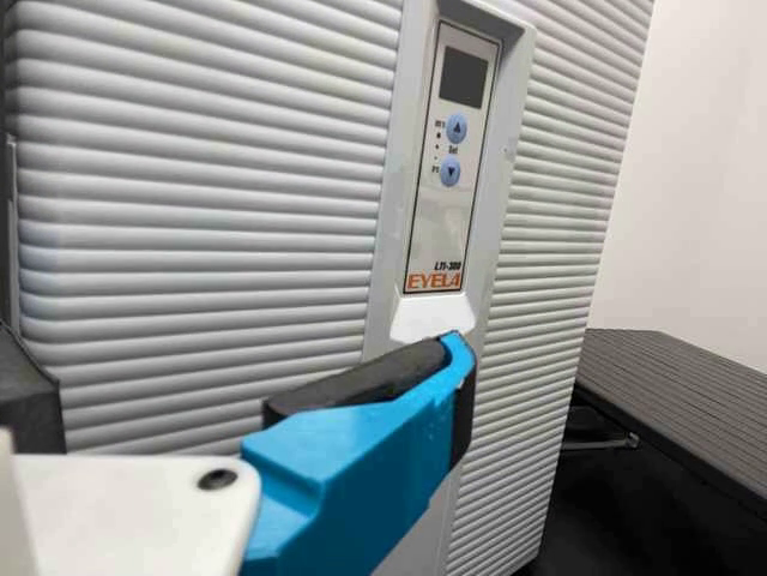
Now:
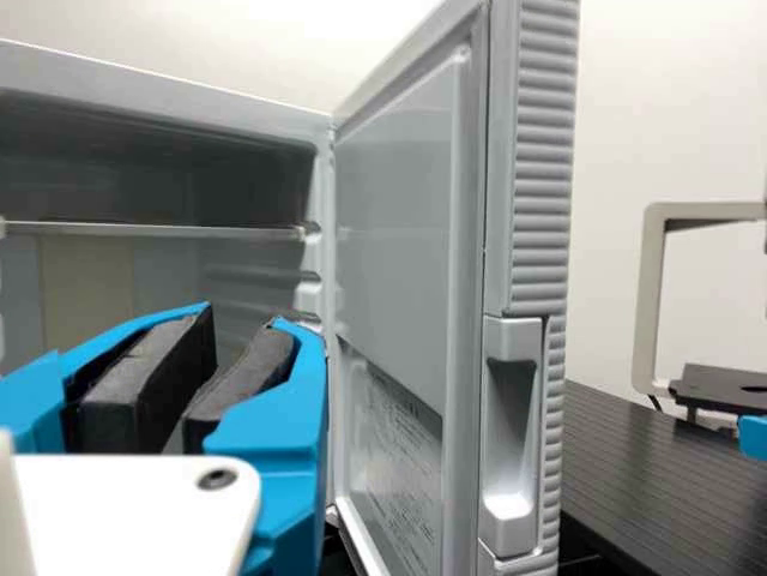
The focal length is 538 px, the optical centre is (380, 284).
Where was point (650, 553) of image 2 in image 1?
out of view
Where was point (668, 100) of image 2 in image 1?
out of view
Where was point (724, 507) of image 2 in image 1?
out of view
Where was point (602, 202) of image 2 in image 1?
out of view
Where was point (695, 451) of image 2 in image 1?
out of view
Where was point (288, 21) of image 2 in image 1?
out of view
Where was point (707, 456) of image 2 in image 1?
out of view
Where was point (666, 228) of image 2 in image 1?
out of view
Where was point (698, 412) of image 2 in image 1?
out of view
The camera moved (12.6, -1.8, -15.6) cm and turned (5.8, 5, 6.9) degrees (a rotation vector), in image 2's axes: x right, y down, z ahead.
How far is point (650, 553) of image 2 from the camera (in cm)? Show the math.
Match in image 1: out of view, so can't triangulate
Depth by eye ≈ 33.4 cm
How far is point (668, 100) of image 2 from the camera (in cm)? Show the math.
Match in image 1: out of view, so can't triangulate
Depth by eye ≈ 76.5 cm
